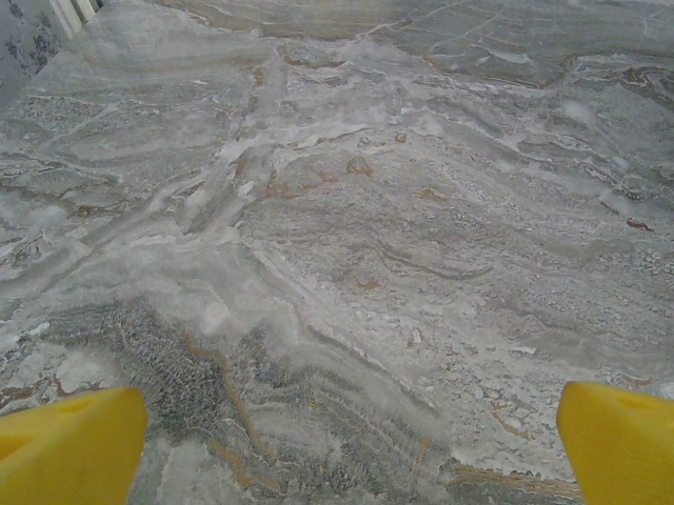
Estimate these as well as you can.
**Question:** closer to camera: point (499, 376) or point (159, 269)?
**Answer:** For point (499, 376) versus point (159, 269), closer to the camera is point (499, 376).

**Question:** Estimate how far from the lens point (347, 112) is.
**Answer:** The picture puts point (347, 112) at a depth of 255 mm.

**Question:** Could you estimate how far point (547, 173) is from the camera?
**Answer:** From the lens, point (547, 173) is about 218 mm away.

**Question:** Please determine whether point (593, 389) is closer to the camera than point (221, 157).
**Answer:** Yes.

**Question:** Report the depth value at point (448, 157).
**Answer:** The picture puts point (448, 157) at a depth of 227 mm.

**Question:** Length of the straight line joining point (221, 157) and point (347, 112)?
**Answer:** The actual distance between point (221, 157) and point (347, 112) is close to 81 mm.

